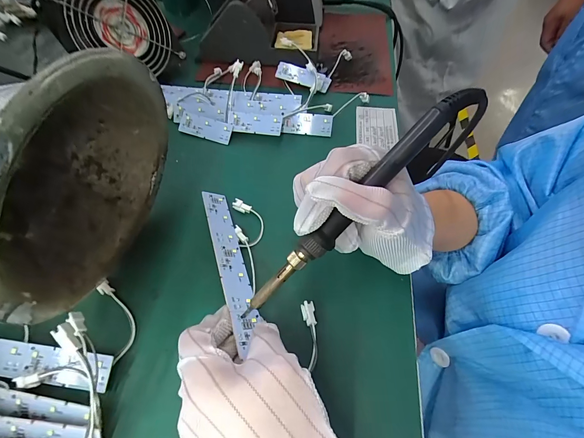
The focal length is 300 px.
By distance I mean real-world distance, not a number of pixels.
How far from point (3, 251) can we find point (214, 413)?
177 mm

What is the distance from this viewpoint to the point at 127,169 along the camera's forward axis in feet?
0.872

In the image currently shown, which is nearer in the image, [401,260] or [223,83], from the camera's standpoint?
[401,260]

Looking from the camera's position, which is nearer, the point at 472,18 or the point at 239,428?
the point at 239,428

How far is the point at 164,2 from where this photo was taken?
52.9cm

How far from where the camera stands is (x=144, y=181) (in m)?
0.275

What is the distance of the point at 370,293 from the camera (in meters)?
0.252

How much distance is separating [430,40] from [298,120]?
2.416 feet

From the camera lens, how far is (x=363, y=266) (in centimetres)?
25.5

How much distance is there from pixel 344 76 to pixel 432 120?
0.965 ft

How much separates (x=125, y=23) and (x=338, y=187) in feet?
1.227

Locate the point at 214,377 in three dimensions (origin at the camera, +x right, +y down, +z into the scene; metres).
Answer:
(-0.040, 0.082, 0.154)

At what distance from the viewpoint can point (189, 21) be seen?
53.9 centimetres

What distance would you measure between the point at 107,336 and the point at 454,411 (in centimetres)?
29.3

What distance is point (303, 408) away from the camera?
145 millimetres

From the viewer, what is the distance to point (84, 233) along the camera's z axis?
0.812 feet

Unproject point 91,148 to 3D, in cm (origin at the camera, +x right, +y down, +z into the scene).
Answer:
(-16.9, -6.0, 24.9)

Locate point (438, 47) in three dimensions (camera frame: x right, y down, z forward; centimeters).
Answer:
(42.7, -49.9, 86.3)

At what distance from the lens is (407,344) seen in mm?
235

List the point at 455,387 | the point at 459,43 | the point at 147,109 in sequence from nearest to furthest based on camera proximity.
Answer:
1. the point at 147,109
2. the point at 455,387
3. the point at 459,43

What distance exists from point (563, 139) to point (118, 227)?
0.400 meters

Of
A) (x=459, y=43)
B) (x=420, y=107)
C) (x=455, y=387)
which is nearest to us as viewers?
(x=455, y=387)

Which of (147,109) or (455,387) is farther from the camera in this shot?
(455,387)
